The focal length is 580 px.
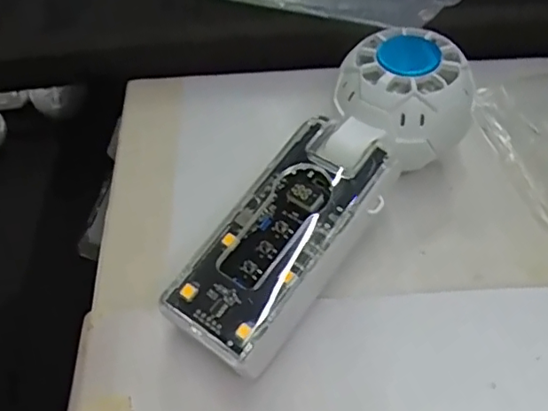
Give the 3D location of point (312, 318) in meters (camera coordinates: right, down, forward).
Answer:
(0.015, 0.045, 0.230)

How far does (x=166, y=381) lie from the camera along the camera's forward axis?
0.225 metres

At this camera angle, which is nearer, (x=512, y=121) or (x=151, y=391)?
(x=151, y=391)

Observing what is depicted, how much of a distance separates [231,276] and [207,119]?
0.118 metres

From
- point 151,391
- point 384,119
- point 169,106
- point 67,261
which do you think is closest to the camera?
point 151,391

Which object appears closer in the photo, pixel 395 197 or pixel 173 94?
pixel 395 197

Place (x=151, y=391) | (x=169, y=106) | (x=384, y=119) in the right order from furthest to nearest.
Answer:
(x=169, y=106) → (x=384, y=119) → (x=151, y=391)

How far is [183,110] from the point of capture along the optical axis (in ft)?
0.977

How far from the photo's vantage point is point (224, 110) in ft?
1.041

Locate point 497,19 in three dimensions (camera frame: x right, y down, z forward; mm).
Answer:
(136, -113, 350)

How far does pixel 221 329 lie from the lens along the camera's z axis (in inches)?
8.27

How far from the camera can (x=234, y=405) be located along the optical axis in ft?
0.709

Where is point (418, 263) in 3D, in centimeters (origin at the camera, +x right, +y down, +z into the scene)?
(6.1, 2.5, 24.5)

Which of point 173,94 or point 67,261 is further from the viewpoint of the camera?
point 67,261

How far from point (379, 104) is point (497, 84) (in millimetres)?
121

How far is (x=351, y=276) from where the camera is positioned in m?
0.239

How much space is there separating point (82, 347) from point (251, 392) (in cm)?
7.4

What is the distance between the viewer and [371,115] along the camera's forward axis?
0.249m

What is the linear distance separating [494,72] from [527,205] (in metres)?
0.100

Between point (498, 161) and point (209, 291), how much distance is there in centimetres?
16.4

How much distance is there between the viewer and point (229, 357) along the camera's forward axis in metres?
0.204

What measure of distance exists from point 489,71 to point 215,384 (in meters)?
0.236

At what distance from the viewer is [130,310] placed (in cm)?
24.5
